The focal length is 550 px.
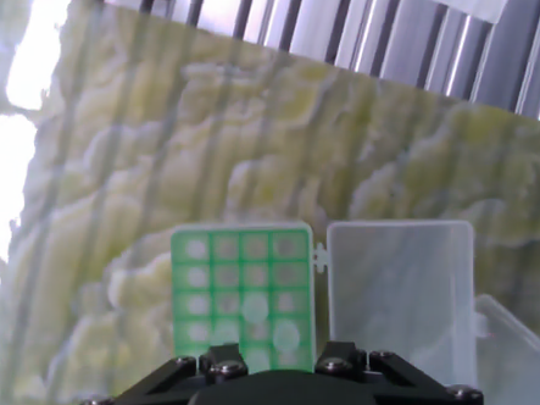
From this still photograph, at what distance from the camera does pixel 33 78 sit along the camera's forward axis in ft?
1.53

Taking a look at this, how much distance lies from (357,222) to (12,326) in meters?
0.30

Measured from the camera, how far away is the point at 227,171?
46.4 cm

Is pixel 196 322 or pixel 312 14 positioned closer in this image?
pixel 196 322

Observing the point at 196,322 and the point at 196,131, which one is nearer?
the point at 196,322

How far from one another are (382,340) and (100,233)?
252 millimetres

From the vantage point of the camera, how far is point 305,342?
1.085 feet

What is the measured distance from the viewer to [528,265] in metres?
0.46

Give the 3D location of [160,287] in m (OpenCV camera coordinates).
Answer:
(-0.092, 0.071, 0.469)

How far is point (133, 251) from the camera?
469 millimetres

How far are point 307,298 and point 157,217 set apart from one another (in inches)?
7.32

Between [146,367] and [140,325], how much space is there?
0.04 metres

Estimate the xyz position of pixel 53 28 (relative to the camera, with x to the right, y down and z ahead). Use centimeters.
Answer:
(-17.9, -14.4, 46.4)

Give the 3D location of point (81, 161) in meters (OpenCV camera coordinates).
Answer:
(-0.158, -0.034, 0.468)

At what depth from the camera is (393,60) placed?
458mm

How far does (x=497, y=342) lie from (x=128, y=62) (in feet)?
1.27

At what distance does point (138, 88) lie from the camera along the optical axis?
46.4 cm

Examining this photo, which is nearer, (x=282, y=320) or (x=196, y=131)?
(x=282, y=320)

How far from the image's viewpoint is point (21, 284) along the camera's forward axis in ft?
1.55

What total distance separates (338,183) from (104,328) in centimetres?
23.2

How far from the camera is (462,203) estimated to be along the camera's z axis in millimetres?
458
